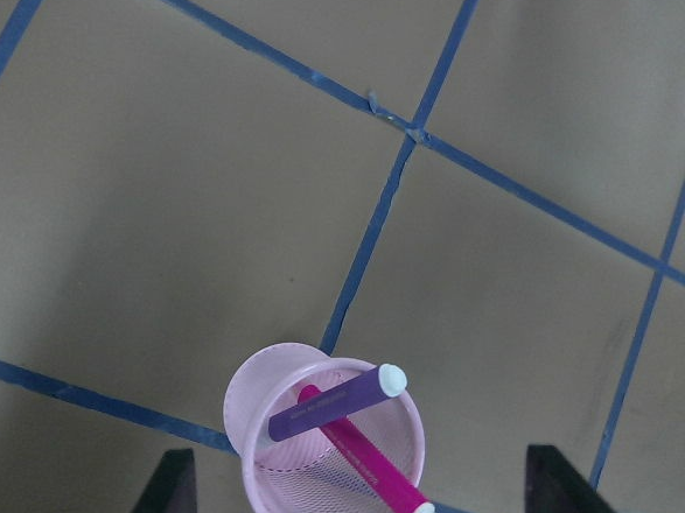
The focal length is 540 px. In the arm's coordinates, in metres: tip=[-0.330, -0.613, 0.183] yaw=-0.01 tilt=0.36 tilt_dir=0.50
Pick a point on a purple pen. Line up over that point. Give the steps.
Purple pen: at (383, 384)
Spot straight below the gripper: (268, 392)
Gap right in the picture ≈ 0.043 m
Gap up in the picture ≈ 0.007 m
Picture right, in the arm's axes = (cos(yaw), sin(yaw)) = (cos(-0.01), sin(-0.01)) = (1.000, -0.010)
Picture up, in the arm's axes = (-sin(yaw), cos(yaw)) = (0.010, 1.000)
Move = gap right * picture right + gap up * picture up = 0.043 * (1.000, -0.010) + 0.007 * (0.010, 1.000) = (0.043, 0.007) m
Target = tip + move = (-0.330, -0.613) + (0.043, 0.007) = (-0.287, -0.606) m
Length of the move = sqrt(0.043^2 + 0.007^2) = 0.044 m
Already lined up (within 0.02 m)? 0.044 >= 0.02, so no
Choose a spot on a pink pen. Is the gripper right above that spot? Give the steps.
Pink pen: at (417, 512)
Spot straight below the gripper: (268, 392)
Gap right in the picture ≈ 0.058 m
Gap up in the picture ≈ -0.051 m
Picture right, in the arm's axes = (cos(yaw), sin(yaw)) = (cos(-0.01), sin(-0.01)) = (1.000, -0.010)
Picture up, in the arm's axes = (-sin(yaw), cos(yaw)) = (0.010, 1.000)
Move = gap right * picture right + gap up * picture up = 0.058 * (1.000, -0.010) + (-0.051) * (0.010, 1.000) = (0.057, -0.052) m
Target = tip + move = (-0.330, -0.613) + (0.057, -0.052) = (-0.273, -0.665) m
Length of the move = sqrt(0.057^2 + (-0.052)^2) = 0.077 m
Lined up (within 0.02 m)? 0.077 >= 0.02, so no
